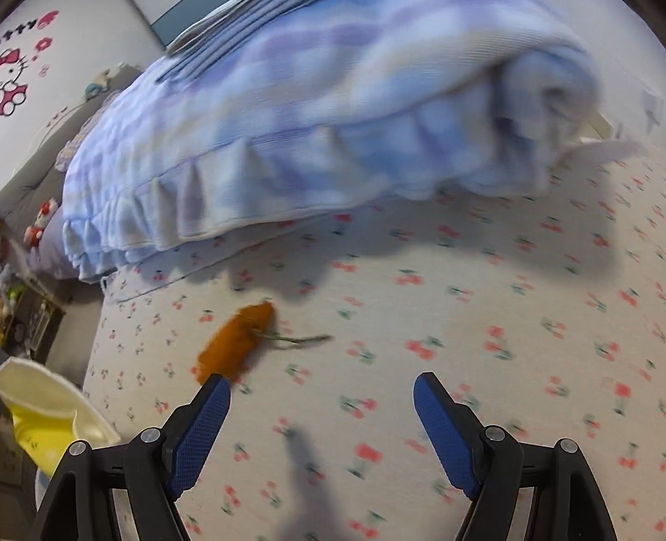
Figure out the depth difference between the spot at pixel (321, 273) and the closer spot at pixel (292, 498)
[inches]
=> 3.1 inches.
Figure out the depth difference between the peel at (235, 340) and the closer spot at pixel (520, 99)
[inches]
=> 3.1 inches.
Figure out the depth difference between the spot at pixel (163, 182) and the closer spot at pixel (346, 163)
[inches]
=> 1.2 inches.
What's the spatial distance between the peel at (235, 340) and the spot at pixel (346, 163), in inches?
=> 4.9 inches.
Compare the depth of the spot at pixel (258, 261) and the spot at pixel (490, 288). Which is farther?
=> The spot at pixel (258, 261).
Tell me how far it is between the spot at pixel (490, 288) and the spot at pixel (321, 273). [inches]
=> 4.3 inches.
